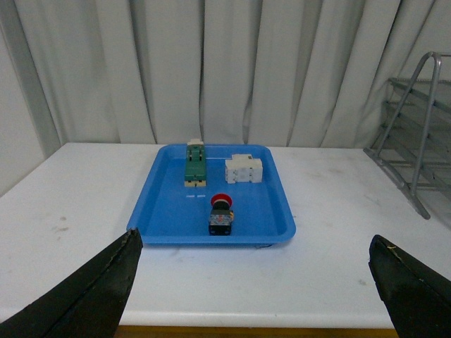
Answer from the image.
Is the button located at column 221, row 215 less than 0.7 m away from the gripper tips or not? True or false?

true

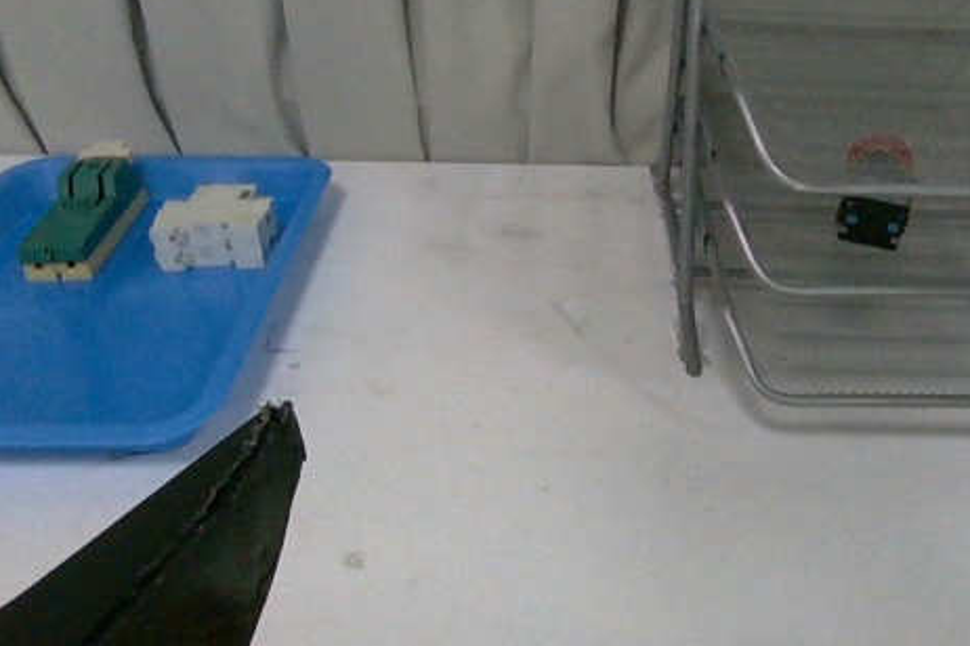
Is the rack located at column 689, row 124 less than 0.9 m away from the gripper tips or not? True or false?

true

